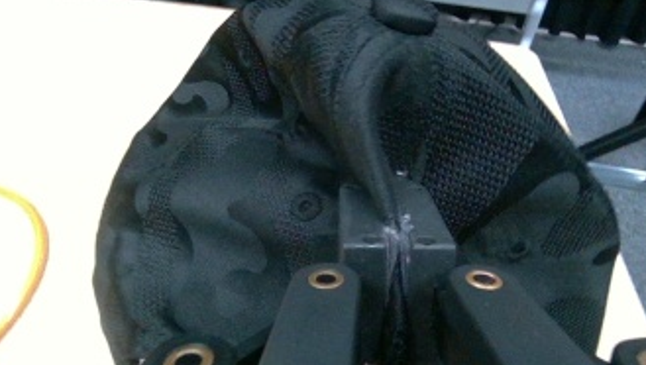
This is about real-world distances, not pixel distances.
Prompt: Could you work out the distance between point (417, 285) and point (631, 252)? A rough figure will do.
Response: 1233 mm

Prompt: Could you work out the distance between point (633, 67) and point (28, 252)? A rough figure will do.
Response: 2257 mm

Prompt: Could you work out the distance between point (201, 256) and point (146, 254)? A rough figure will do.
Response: 15 mm

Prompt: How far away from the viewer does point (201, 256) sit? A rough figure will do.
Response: 117 mm

